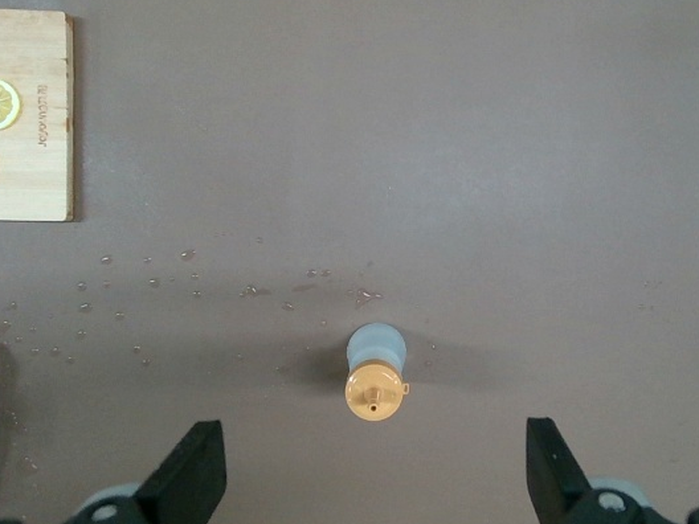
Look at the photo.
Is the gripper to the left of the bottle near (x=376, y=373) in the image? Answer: No.
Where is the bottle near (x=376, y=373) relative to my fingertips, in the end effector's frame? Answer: 1.7 cm left / 9.5 cm down / 28.8 cm forward.
